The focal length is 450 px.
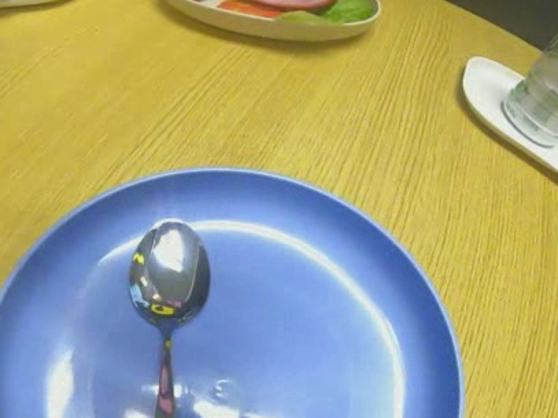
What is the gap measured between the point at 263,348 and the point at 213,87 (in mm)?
201

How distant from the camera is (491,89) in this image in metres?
0.37

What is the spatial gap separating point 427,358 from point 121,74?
0.27 m

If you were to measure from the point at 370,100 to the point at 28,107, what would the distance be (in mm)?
232

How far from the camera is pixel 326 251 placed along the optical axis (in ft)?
0.69

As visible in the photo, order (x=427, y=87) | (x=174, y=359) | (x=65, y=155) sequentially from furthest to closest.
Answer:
1. (x=427, y=87)
2. (x=65, y=155)
3. (x=174, y=359)

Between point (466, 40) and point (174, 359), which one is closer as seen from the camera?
point (174, 359)

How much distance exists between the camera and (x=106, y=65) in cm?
29.3

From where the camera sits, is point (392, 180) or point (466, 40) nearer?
point (392, 180)

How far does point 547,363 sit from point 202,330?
0.658ft

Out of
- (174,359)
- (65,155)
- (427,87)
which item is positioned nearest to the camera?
(174,359)

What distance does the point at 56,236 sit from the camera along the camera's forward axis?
0.556 ft

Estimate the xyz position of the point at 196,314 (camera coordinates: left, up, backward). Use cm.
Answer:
(3.4, -5.0, -18.1)

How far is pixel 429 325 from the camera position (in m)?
0.19

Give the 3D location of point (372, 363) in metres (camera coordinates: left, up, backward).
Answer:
(-0.043, -0.076, -0.184)

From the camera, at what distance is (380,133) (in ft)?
0.97

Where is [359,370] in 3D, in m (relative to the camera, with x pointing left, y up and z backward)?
(-0.037, -0.078, -0.182)

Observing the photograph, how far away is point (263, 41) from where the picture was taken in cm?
34.2

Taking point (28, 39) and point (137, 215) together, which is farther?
point (28, 39)

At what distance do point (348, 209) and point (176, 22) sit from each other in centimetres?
25.3

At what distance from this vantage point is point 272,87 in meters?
0.30

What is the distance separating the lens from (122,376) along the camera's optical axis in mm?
158

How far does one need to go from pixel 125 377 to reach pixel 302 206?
11.8 cm
